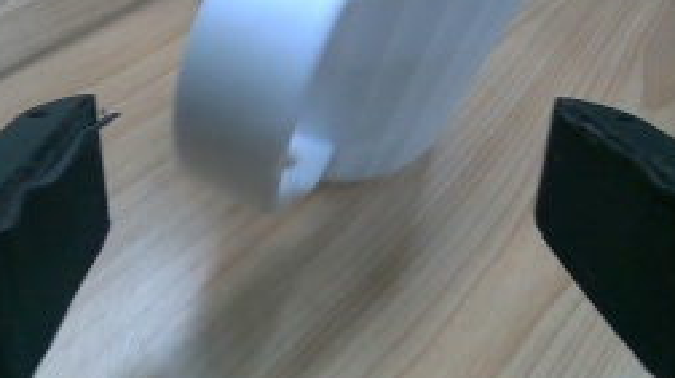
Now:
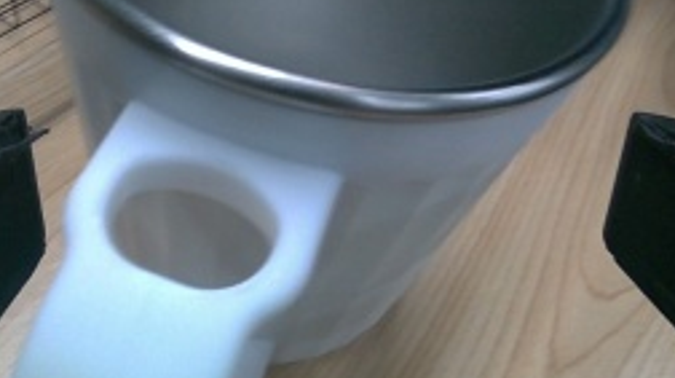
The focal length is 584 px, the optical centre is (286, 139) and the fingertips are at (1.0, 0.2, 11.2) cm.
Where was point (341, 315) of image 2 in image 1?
[388, 122]
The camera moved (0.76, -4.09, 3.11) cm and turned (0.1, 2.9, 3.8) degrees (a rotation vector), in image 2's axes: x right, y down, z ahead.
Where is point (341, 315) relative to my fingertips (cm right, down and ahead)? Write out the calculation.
Same point in image 1: (388, 122)
Lens distortion: small
With the camera's turn undone = (388, 122) rotated by (-0.1, -2.9, -3.8) degrees = (356, 117)
Parallax in y = 117 - 315 = -198 px
Pixels from centre = 117 - 139 = -22 px
Depth = (focal length * move down - pixels from centre * move ahead) / parallax = (584 * (-4.09) - (-22) * 3.11) / (-198) = (-2388.56 - (-68.42)) / (-198) = -2320.14 / (-198) = 11.7 cm
Right of the camera = (x - centre x) * depth / focal length = (341 - 286) * 11.7 / 584 = 1.1 cm
Down from the camera = (y - centre y) * depth / focal length = (315 - 139) * 11.7 / 584 = 3.5 cm
Offset = (right, down, depth) - fingertips = (1.1, 3.5, 11.7) - (1.0, 0.2, 11.2) = (0.1, 3.3, 0.5) cm
Would the fingertips close on that exact spot? no
